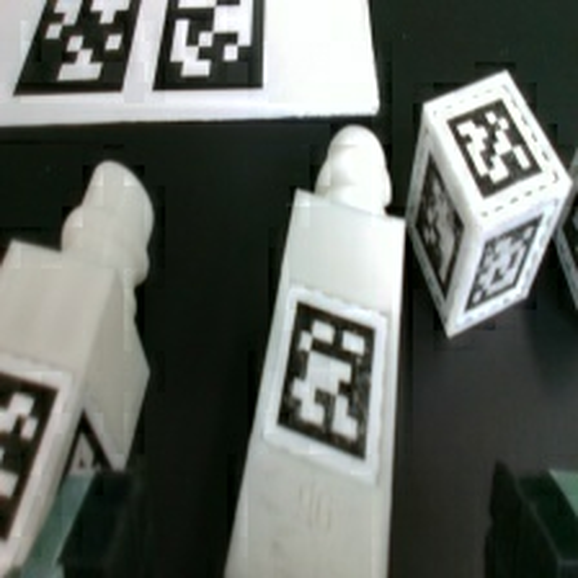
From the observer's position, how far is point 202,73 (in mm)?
180

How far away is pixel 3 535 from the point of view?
81 mm

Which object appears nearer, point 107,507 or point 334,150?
point 107,507

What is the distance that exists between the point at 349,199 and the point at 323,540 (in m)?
0.059

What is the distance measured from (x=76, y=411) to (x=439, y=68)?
0.159m

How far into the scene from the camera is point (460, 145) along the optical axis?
4.71 inches

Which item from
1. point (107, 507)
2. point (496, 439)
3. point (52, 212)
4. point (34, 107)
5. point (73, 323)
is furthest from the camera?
point (34, 107)

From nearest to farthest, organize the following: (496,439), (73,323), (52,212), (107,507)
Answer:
(107,507) < (73,323) < (496,439) < (52,212)

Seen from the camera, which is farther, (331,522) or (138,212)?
(138,212)

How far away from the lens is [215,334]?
0.133m

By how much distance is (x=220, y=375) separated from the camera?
0.418 feet

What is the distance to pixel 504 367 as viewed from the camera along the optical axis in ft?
0.420

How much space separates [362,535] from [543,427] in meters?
0.073

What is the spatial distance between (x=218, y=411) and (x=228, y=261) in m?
0.033

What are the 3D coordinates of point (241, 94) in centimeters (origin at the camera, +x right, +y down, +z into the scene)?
(-2.2, -4.6, 17.5)

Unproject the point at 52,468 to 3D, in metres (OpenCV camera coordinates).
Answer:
(-0.051, 0.022, 0.088)

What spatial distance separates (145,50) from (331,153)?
10.3cm

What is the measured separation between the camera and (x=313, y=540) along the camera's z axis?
0.080m

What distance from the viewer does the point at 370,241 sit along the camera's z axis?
0.350 ft

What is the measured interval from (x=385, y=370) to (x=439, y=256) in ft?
0.152

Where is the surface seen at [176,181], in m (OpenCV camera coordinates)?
(-0.045, -0.022, 0.157)

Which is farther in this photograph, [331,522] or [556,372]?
[556,372]

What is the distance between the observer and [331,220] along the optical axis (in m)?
0.109
